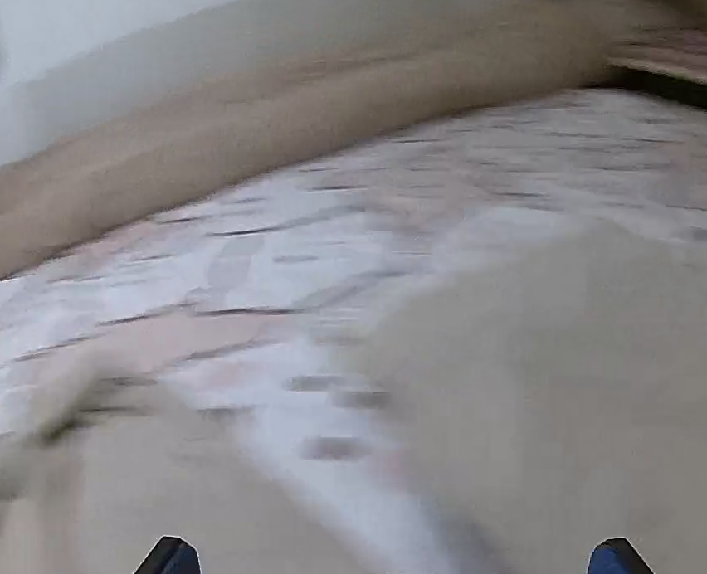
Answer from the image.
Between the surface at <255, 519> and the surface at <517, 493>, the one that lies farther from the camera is the surface at <255, 519>.
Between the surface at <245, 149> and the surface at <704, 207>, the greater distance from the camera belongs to the surface at <245, 149>.
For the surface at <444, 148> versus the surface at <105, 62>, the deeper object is the surface at <105, 62>.
